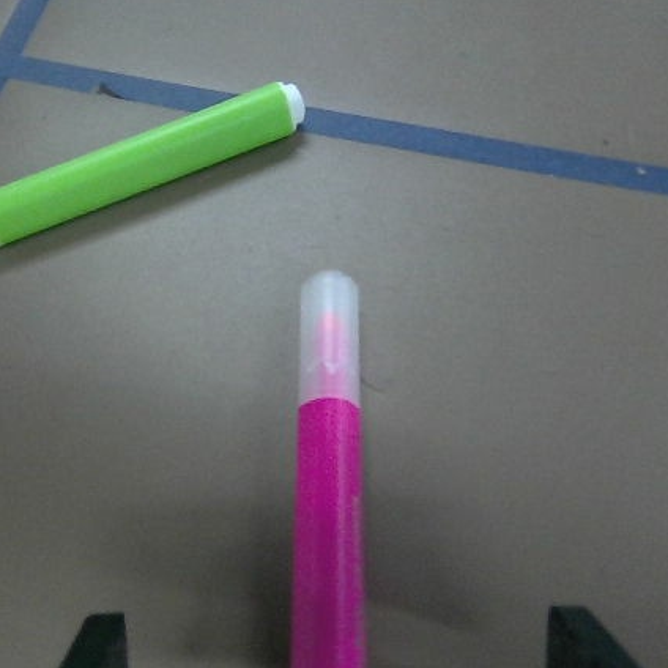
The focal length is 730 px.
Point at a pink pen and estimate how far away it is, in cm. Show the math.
Location: (330, 637)
Opposite edges: (296, 508), (359, 508)
Apparent size = 359 - 296 = 63 px
Real size: about 1.5 cm
Distance = focal length * real size / apparent size = 730 * 1.5 / 63 = 17.4 cm
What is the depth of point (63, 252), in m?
0.212
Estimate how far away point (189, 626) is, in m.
0.169
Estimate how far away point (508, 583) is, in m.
0.171
